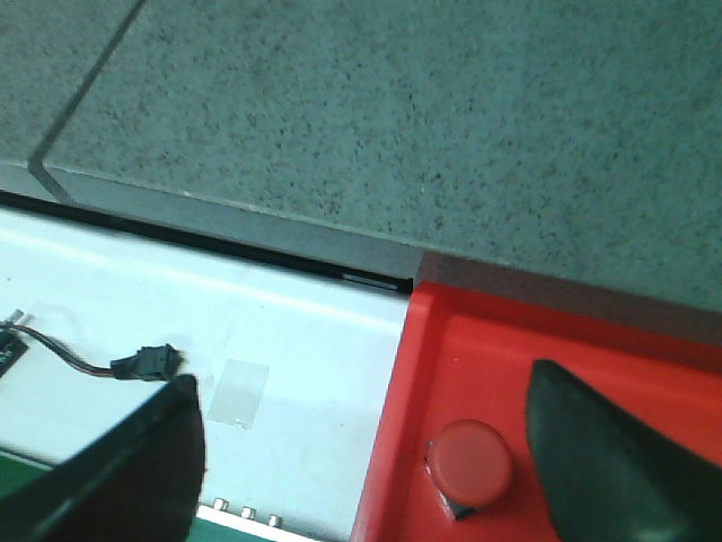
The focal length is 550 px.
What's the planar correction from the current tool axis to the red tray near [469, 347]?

6.8 centimeters right, then 10.8 centimeters down.

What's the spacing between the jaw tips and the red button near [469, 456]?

15.6 centimeters.

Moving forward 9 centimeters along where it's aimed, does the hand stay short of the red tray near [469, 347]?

Yes.

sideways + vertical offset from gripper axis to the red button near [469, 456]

4.7 centimeters right, then 10.2 centimeters down.

